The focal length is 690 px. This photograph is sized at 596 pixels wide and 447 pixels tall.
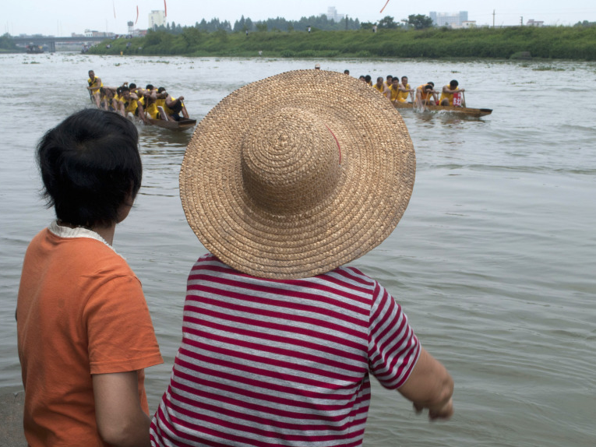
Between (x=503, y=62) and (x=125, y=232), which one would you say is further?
(x=503, y=62)

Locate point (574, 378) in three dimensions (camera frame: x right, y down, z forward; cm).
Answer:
(175, 98, 434)

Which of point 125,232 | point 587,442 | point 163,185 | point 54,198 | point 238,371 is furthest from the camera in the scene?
point 163,185

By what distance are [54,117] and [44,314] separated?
1949cm

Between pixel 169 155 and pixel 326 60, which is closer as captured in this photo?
pixel 169 155

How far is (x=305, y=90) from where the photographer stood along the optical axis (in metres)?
1.64

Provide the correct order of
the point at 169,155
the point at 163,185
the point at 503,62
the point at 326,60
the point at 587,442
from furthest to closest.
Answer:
the point at 326,60 → the point at 503,62 → the point at 169,155 → the point at 163,185 → the point at 587,442

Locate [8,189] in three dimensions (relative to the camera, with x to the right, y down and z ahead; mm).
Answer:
(-4124, -482, 9774)

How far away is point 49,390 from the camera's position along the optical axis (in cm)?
155

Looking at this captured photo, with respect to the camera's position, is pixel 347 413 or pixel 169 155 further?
pixel 169 155

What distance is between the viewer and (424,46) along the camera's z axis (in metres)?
58.5

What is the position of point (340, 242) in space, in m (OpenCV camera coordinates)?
(0.09, 0.04, 1.39)

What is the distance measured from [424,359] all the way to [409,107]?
788 inches

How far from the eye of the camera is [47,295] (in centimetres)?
148

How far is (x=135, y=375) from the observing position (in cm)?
152

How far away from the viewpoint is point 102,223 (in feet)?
5.30

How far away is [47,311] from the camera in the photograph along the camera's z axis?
1.49 meters

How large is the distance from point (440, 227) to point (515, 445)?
13.8 ft

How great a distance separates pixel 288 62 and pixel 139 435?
61.2 metres

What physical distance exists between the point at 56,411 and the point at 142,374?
0.67ft

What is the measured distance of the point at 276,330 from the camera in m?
1.31

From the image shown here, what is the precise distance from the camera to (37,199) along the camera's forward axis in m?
8.95

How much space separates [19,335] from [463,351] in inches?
143
